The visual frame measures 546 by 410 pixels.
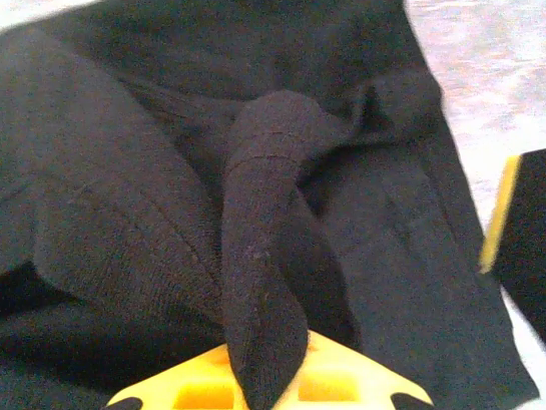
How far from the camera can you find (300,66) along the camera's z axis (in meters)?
0.194

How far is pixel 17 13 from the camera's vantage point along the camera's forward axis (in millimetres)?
183

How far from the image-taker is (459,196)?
20.1 cm

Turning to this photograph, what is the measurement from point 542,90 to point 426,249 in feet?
0.339

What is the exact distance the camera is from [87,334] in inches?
6.76

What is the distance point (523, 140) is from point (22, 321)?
10.20 inches

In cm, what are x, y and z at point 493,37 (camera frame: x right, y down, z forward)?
(11.3, -8.6, 20.3)

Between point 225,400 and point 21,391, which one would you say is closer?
point 225,400

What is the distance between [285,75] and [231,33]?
3.3cm

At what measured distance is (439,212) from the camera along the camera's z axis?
0.652 ft

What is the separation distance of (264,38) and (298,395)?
170 millimetres

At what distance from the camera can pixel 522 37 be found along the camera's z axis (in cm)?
20.4

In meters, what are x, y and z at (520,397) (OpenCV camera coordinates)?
(0.126, 0.098, 0.203)

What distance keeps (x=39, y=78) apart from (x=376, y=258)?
0.581ft

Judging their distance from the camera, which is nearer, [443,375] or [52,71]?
[52,71]

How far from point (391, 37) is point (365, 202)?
8.4cm

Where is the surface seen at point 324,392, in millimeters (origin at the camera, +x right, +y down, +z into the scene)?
(9, 35, 73)

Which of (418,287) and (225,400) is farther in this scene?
(418,287)

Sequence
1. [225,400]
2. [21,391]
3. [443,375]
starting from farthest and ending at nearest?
1. [443,375]
2. [21,391]
3. [225,400]

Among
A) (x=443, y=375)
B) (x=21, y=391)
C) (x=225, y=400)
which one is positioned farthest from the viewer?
(x=443, y=375)

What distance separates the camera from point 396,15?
19.7 cm

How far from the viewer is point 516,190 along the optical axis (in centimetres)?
10.8

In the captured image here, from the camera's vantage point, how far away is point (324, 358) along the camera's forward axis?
76 millimetres
